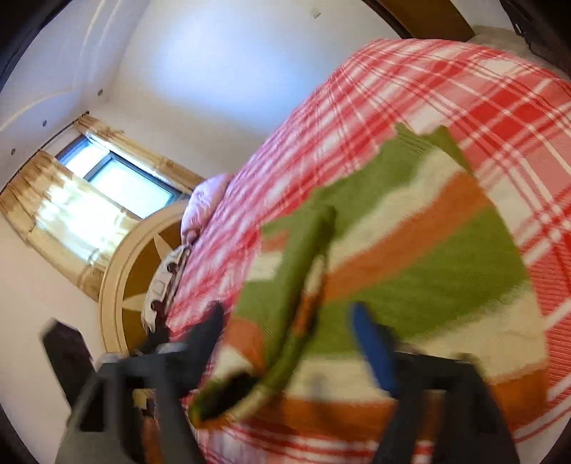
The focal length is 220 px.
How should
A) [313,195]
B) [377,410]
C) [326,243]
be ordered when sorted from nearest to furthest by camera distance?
[377,410], [326,243], [313,195]

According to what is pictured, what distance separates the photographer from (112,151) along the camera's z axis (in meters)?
1.49

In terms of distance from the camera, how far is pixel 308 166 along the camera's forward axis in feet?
1.29

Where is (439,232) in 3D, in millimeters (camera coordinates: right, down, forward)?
(94, -9, 114)

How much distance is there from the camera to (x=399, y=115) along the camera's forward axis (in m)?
0.23

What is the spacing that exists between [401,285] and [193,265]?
39.66 inches

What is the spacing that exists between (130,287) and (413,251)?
162.2cm

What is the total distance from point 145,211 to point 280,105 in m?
1.56

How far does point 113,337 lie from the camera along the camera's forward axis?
39.39 inches

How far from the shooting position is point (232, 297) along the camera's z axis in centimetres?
38.7

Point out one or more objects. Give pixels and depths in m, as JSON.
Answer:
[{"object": "round wooden headboard", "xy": [125, 271], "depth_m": 1.232}, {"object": "sweater", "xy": [410, 257], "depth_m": 0.129}, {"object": "folded sleeve", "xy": [303, 268], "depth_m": 0.190}]

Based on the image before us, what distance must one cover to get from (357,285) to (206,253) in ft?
2.58

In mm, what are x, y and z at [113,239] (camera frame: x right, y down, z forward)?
(-1307, -49, 1276)

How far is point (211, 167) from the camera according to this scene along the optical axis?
2.28 m

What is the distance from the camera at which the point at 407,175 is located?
6.06 inches

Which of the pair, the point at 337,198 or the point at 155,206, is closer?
the point at 337,198

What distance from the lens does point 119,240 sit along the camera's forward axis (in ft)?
4.28

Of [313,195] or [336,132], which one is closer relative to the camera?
[313,195]
